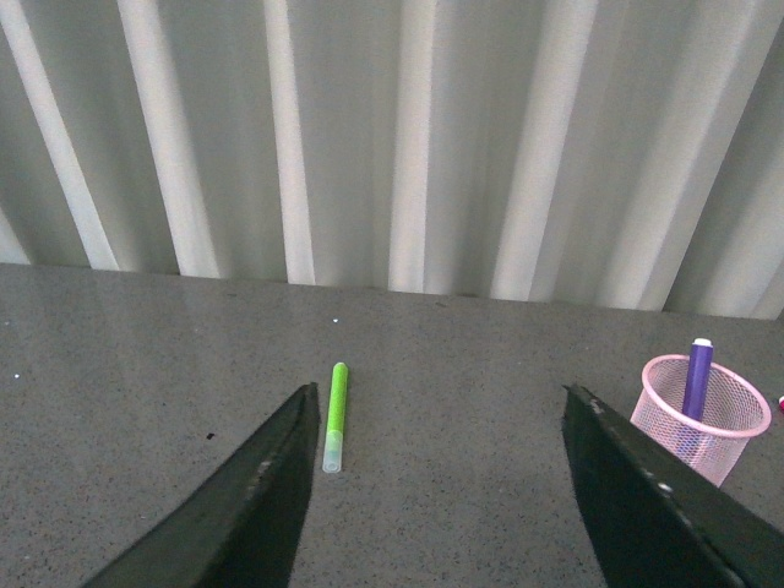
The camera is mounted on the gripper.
how far ahead of the gripper tips is the purple pen near column 701, row 355 along its axis
Answer: 0.243 m.
How far sideways must you move the gripper to be aligned with the purple pen near column 701, row 355?
Answer: 0.245 m to the right.
